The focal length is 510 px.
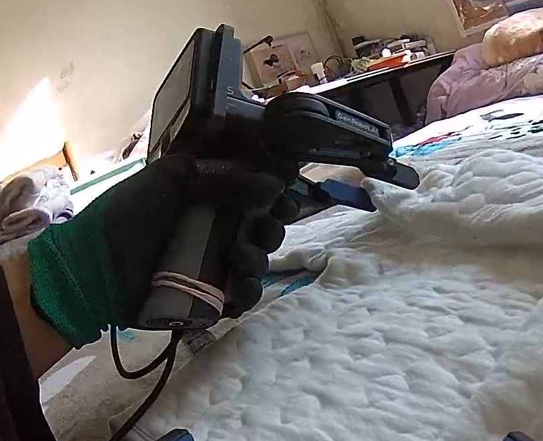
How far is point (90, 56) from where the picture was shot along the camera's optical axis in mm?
1894

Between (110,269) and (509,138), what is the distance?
2.246 ft

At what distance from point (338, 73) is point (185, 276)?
2077 millimetres

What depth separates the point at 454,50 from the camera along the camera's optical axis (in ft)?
6.548

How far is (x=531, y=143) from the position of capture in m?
0.649

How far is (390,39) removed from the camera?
7.339ft

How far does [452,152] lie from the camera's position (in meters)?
0.788

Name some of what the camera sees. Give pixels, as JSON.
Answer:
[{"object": "white quilted garment", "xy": [394, 347]}]

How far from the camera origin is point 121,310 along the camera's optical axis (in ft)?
0.851

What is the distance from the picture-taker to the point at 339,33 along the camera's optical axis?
98.07 inches

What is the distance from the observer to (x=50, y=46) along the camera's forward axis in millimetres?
1810

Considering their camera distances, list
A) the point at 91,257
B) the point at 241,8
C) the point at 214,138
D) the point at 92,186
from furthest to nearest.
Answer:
the point at 241,8 > the point at 92,186 > the point at 214,138 > the point at 91,257

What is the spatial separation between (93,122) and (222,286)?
1.801 meters

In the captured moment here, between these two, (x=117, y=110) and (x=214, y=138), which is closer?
(x=214, y=138)

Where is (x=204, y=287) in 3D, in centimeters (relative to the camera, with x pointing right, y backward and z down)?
(-3.5, -26.3, 3.4)

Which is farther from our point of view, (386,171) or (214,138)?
(386,171)

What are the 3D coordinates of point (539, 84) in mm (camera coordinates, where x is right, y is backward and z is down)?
(699, -1212, -398)

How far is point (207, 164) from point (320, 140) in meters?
0.082
